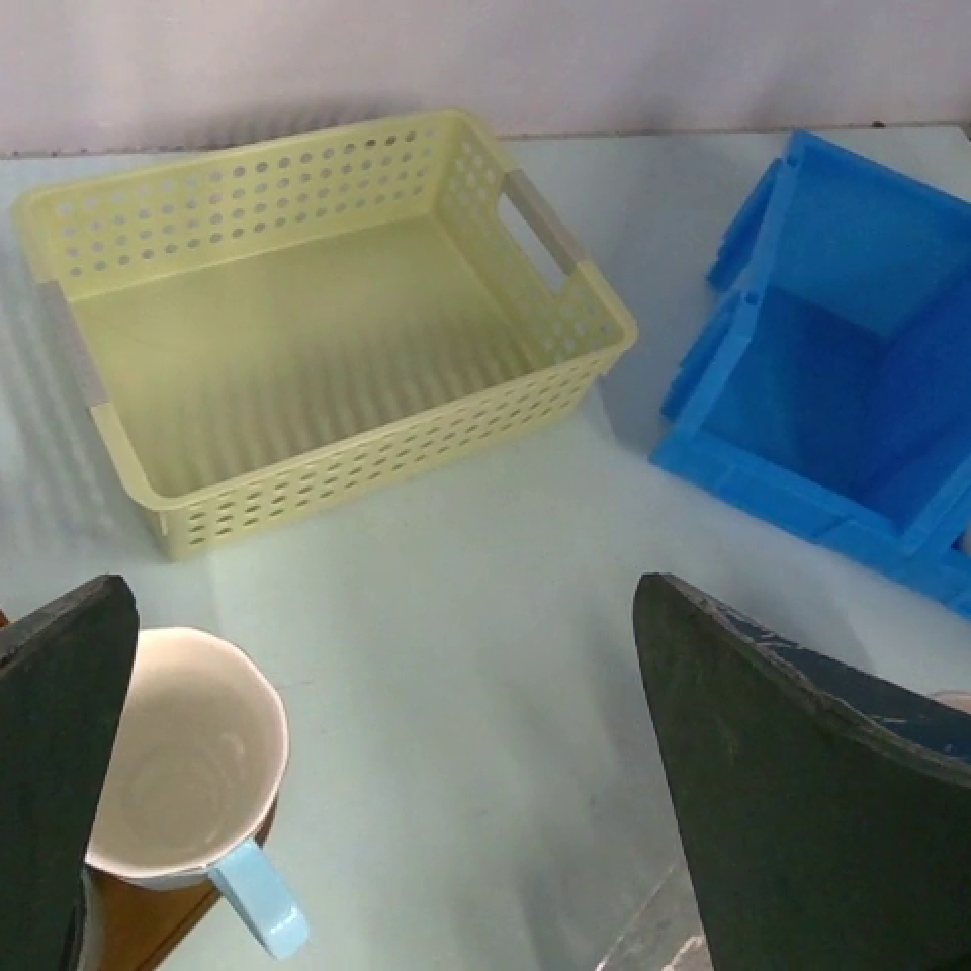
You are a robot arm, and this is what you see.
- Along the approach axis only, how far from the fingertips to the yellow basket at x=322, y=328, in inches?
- 14.0in
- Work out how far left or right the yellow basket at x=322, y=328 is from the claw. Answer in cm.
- left 4.1cm
